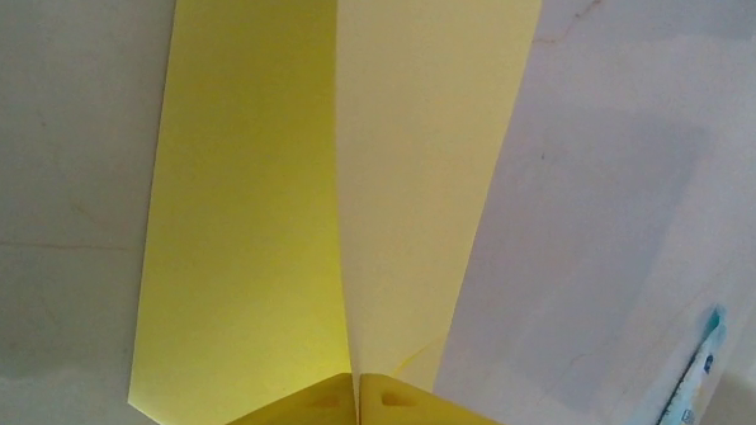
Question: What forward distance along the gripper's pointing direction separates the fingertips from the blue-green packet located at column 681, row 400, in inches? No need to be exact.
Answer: 9 inches

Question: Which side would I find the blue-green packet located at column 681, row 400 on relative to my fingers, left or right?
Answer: right

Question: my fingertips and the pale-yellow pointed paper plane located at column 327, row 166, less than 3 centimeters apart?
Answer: nope

